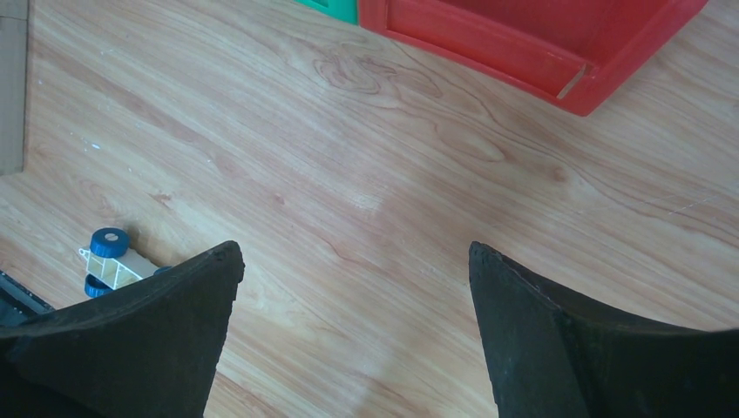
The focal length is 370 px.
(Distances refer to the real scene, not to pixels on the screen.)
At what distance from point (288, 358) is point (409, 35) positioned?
0.27 meters

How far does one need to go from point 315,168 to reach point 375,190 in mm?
44

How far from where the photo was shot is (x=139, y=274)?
12.21 inches

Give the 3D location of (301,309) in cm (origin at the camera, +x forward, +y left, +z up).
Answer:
(29.6, 5.0, -8.1)

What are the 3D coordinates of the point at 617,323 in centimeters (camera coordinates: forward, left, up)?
(6.8, -4.6, -2.1)

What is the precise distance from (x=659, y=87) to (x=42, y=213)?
500 mm

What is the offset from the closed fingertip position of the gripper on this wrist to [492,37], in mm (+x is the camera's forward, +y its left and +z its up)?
(13, -61, 92)

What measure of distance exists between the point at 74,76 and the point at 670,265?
438 mm

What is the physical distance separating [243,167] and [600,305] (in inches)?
9.58

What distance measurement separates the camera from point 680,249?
203 mm

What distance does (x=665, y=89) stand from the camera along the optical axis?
0.605 feet

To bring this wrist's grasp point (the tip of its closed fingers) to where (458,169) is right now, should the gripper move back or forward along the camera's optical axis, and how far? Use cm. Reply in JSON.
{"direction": "forward", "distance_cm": 7.8}

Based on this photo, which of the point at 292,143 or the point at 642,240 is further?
the point at 292,143

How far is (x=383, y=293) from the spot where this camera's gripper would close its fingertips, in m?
0.13

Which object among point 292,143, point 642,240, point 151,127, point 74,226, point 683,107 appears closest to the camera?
point 683,107

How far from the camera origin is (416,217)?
0.800 feet

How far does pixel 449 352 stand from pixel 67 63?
372 mm

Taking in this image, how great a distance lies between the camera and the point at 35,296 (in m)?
0.41

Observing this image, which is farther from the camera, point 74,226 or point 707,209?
point 74,226

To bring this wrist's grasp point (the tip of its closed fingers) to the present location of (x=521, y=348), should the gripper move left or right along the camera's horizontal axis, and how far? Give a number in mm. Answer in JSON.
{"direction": "right", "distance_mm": 46}

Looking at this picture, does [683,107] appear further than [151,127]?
No

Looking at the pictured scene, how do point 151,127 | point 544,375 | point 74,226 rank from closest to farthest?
point 544,375 < point 151,127 < point 74,226

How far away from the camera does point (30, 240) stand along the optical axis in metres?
0.38

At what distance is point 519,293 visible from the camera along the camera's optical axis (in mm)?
96

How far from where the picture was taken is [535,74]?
168mm

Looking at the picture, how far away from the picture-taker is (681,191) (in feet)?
0.64

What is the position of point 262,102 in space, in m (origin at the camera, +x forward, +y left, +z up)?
(0.254, 0.070, 0.071)
